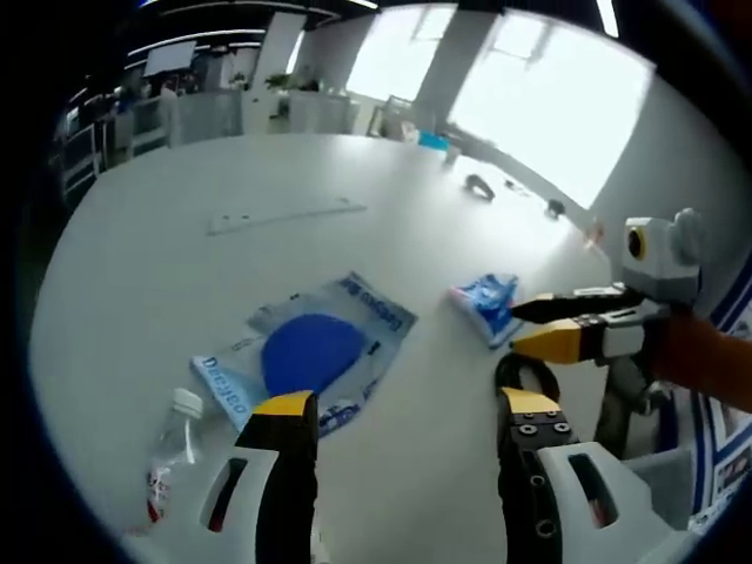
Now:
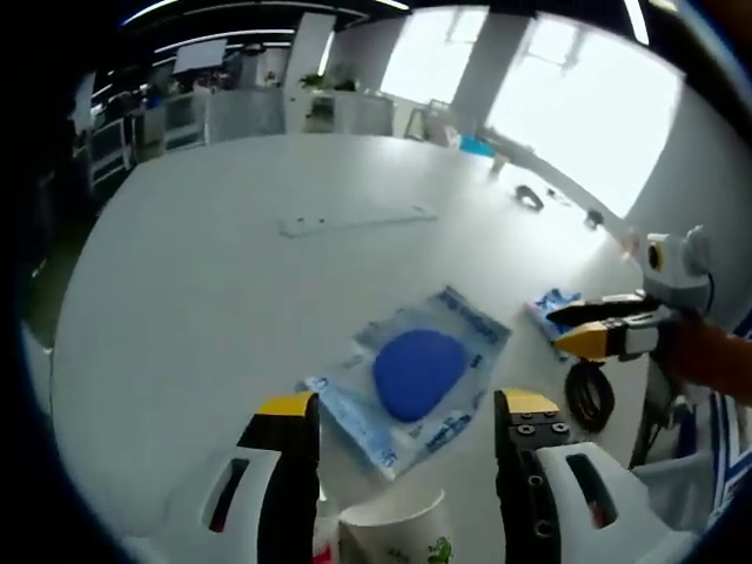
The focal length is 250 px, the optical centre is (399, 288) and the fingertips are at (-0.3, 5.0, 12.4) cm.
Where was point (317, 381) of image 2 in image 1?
[206, 360]
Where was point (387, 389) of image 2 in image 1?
[272, 372]
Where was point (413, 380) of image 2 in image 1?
[297, 364]
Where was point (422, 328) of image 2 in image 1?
[316, 313]
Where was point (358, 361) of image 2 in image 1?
[247, 343]
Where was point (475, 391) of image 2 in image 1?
[368, 380]
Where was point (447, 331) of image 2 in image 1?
[344, 317]
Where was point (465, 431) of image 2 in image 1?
[353, 422]
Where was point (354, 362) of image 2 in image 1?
[242, 344]
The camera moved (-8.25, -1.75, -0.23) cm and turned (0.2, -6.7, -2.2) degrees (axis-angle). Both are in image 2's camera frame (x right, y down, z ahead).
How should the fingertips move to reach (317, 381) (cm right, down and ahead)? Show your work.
Match in image 1: (206, 360)
Lens distortion: too large to triangulate
Estimated depth ≈ 18.2 cm
Right of the camera ≈ -6.5 cm
Down from the camera ≈ 7.3 cm
From the fingertips = (right, down, depth) - fingertips = (-6.5, 7.3, 18.2) - (-0.3, 5.0, 12.4) = (-6.2, 2.3, 5.8) cm
Between the fingers? no
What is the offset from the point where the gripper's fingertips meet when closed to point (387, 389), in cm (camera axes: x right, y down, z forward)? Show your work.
Match in image 1: (272, 372)
Lens distortion: too large to triangulate
Estimated depth ≈ 20.4 cm
Right of the camera ≈ -1.0 cm
Down from the camera ≈ 8.7 cm
From the fingertips = (right, down, depth) - fingertips = (-1.0, 8.7, 20.4) - (-0.3, 5.0, 12.4) = (-0.7, 3.7, 8.0) cm
Between the fingers? no
